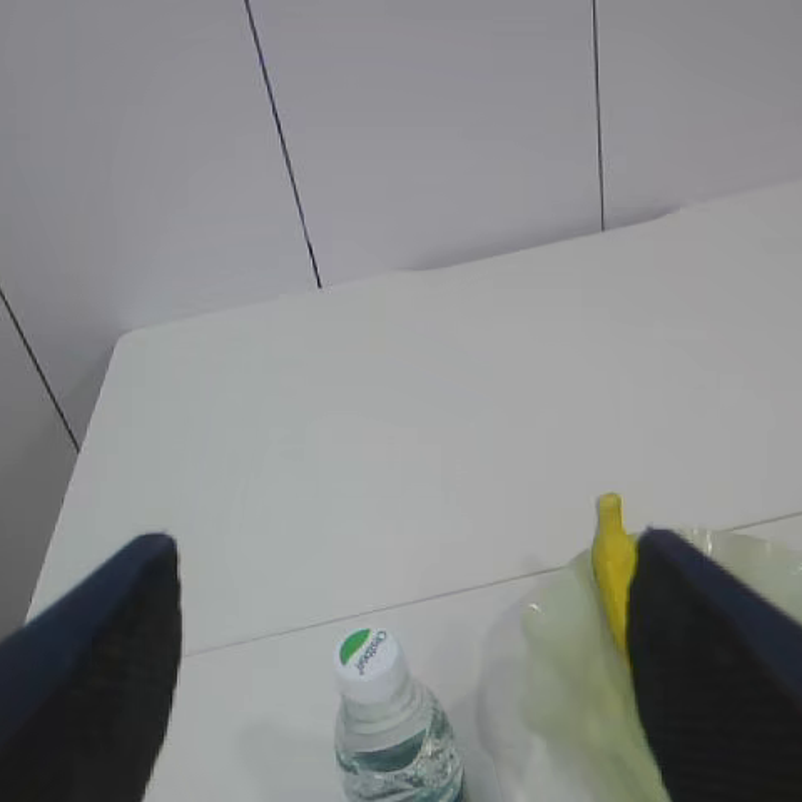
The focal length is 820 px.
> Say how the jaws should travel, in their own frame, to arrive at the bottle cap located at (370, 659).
left: 0.4 inches; down: 7.0 inches; forward: 7.8 inches
